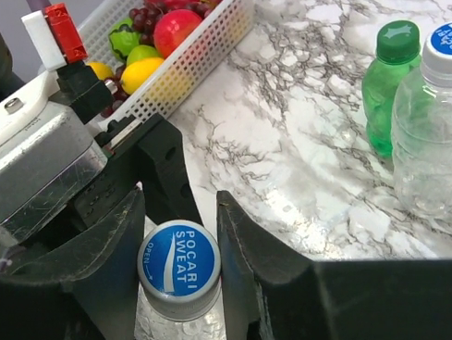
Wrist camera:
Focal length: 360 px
### Imagine someone sliding the cap at x=179, y=254 over to the green bottle. Right or left, in the image?
Right

### Is the cap at x=179, y=254 too wide for the fingers, given they open to 50 mm?
No

### is the cap at x=179, y=254 farther from the camera than the green bottle or closer? one word please
Closer

### Where is the cap at x=179, y=254 vertically in the frame compared to the green bottle, up or down?
Down

